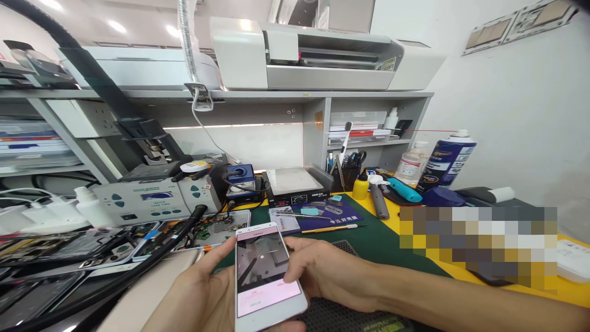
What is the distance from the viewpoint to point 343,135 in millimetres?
400

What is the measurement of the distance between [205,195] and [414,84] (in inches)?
25.06

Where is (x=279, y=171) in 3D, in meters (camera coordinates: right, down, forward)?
(-0.043, 0.026, 0.493)

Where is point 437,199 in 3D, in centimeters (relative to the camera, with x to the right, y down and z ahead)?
(33.0, 10.0, 33.7)

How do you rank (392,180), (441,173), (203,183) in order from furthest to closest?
(392,180)
(441,173)
(203,183)

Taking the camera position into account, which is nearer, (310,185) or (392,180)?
(310,185)

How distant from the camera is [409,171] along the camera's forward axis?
457 millimetres

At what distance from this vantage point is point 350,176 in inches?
16.61

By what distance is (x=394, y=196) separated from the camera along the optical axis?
394 millimetres

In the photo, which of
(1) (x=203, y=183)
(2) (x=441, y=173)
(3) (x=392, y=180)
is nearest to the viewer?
(1) (x=203, y=183)

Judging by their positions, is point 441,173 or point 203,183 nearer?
point 203,183

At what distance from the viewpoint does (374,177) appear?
45.4 cm

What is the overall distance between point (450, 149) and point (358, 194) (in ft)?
0.827

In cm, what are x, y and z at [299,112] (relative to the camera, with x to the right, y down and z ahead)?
(2.3, -24.7, 51.6)

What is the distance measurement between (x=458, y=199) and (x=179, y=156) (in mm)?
639

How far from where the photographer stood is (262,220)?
0.338 meters

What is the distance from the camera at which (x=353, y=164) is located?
0.386 metres

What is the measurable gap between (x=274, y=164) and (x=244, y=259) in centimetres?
42.9

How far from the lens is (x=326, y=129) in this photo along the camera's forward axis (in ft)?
1.274

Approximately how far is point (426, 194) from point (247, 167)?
0.467 meters

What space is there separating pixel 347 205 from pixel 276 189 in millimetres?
186

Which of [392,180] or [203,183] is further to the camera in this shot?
[392,180]

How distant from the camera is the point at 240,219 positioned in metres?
0.340
